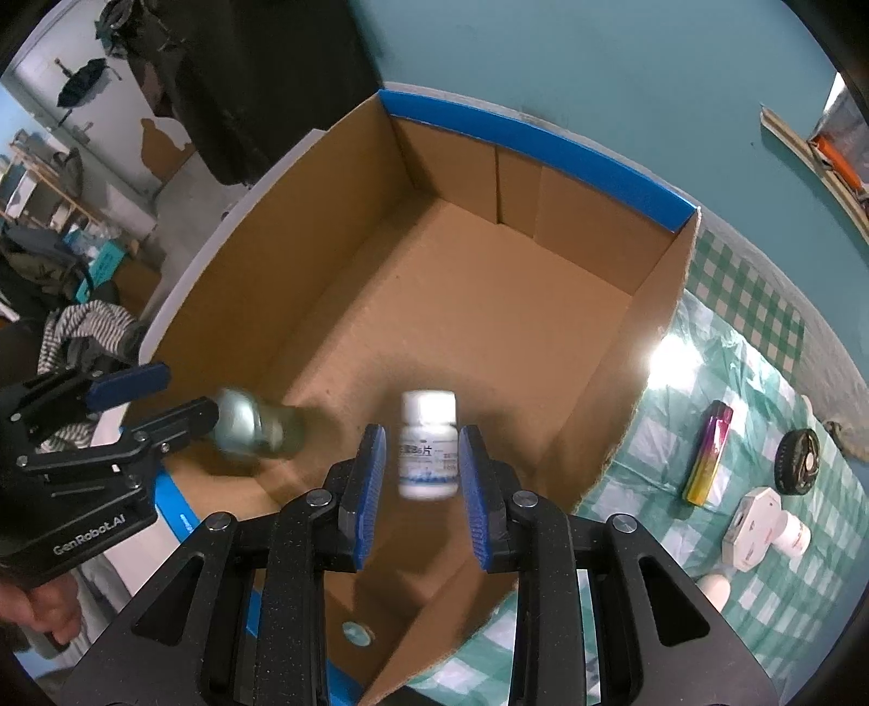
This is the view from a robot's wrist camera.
Q: Set the gripper width for the white plastic bottle at (x=429, y=435): how wide is it?
A: 19 millimetres
Q: From this vantage point, how far off is the cardboard box at (x=411, y=256)?
A: Approximately 264 millimetres.
Q: How far back from the lens is the white plastic bottle at (x=429, y=435)?
A: 106 millimetres.
